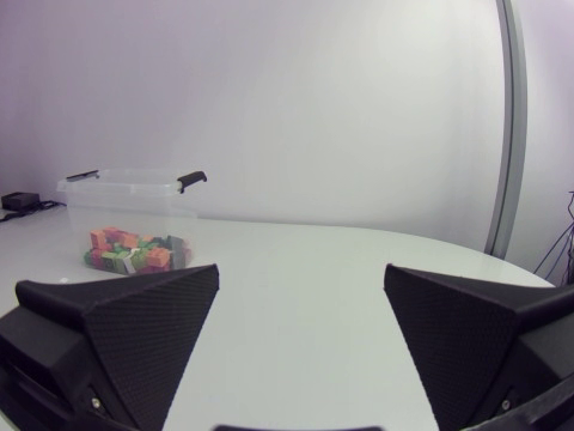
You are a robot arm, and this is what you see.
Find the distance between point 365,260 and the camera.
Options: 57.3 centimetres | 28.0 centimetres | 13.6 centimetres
57.3 centimetres
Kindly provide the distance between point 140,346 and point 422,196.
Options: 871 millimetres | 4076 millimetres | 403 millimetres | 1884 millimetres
871 millimetres
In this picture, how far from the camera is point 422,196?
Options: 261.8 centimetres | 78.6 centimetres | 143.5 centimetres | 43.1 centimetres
78.6 centimetres
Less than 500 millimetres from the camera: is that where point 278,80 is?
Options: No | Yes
No
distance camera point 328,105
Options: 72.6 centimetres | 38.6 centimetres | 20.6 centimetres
72.6 centimetres
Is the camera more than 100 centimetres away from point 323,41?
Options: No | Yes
No
